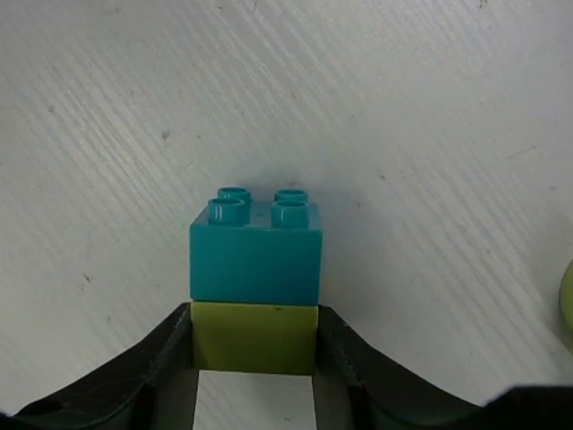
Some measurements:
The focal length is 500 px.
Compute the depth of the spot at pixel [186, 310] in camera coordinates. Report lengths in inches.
5.3 inches.
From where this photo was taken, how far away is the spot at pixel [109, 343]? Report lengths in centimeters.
16.1 centimeters.
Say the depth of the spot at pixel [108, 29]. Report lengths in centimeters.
14.0 centimeters.
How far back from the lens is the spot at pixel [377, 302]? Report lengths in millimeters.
150 millimeters.
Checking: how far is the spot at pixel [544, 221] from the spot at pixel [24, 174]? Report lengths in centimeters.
15.3 centimeters.
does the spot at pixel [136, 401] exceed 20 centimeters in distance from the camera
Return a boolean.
False
